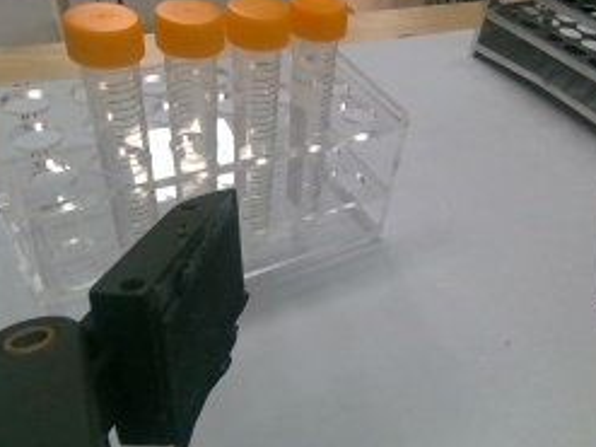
Q: How far do you reckon the spot at pixel (x=281, y=194) is from the spot at pixel (x=184, y=160)?
A) 5 cm B) 13 cm C) 8 cm
A: A) 5 cm
Q: What's the camera's distance to the spot at pixel (x=310, y=1)?
A) 9 cm B) 18 cm C) 77 cm D) 37 cm
A: B) 18 cm
Q: What's nearer the camera in this picture, the spot at pixel (x=488, y=66) or the spot at pixel (x=558, y=315)?
A) the spot at pixel (x=558, y=315) B) the spot at pixel (x=488, y=66)
A: A) the spot at pixel (x=558, y=315)
Q: Say the depth of the spot at pixel (x=355, y=225).
A) 27 cm B) 52 cm
A: A) 27 cm
Q: Tell me how far into the scene the spot at pixel (x=13, y=344) sits, measured from the camera.
A) 4 cm B) 7 cm C) 22 cm D) 12 cm
A: B) 7 cm
Q: What's farther from the viewpoint: the spot at pixel (x=281, y=194) or the spot at pixel (x=184, y=160)?
A) the spot at pixel (x=281, y=194) B) the spot at pixel (x=184, y=160)
A: A) the spot at pixel (x=281, y=194)
